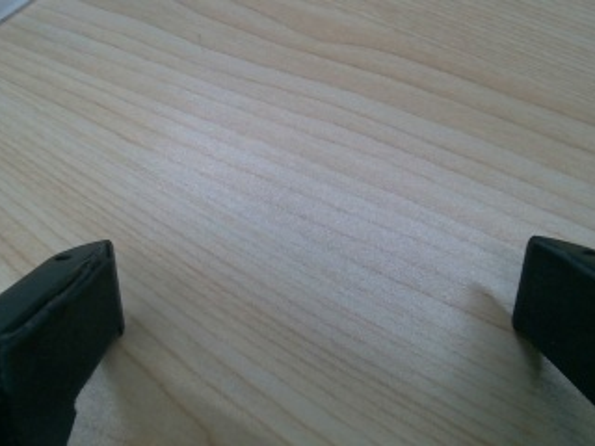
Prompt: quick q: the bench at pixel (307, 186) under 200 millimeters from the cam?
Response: yep

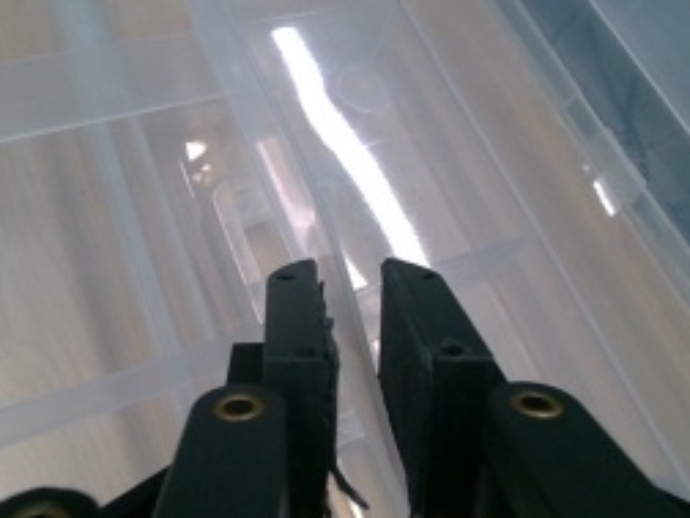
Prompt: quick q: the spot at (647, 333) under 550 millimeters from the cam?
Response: yep

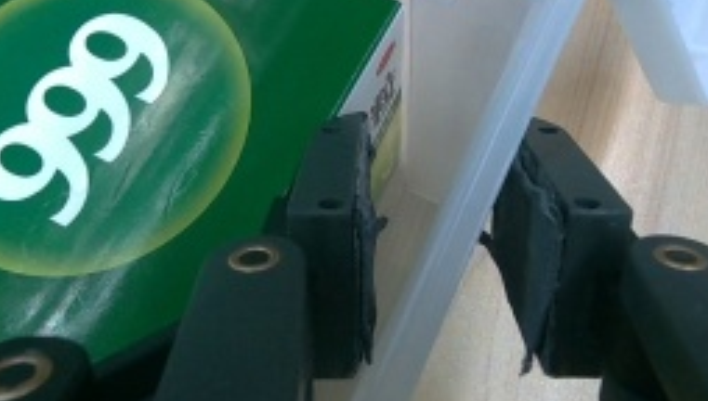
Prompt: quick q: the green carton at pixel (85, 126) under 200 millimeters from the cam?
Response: yep

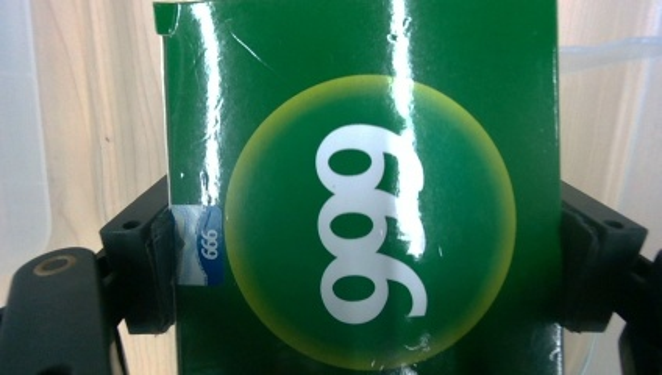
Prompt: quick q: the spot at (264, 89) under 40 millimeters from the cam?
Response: nope

